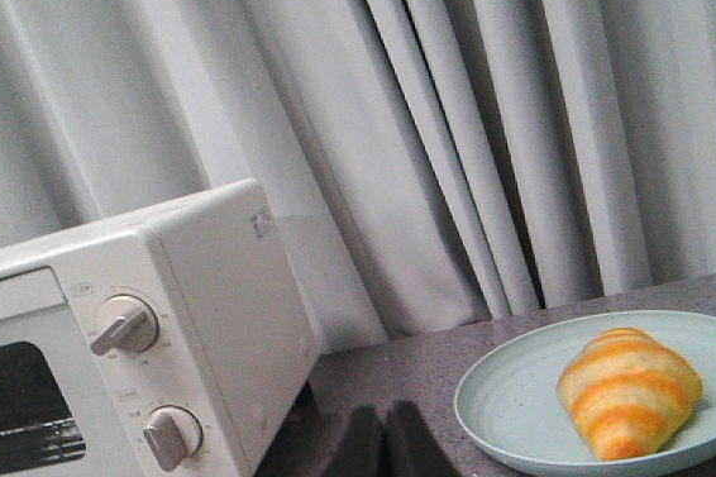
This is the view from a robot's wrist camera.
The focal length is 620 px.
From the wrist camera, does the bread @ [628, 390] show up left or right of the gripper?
right
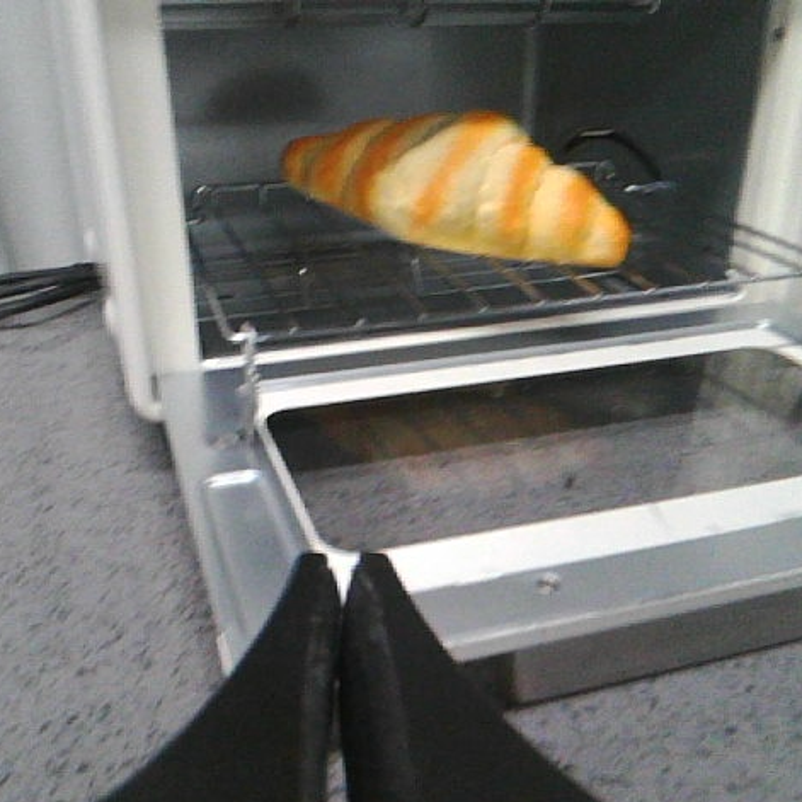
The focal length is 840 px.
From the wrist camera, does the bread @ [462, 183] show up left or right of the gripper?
right
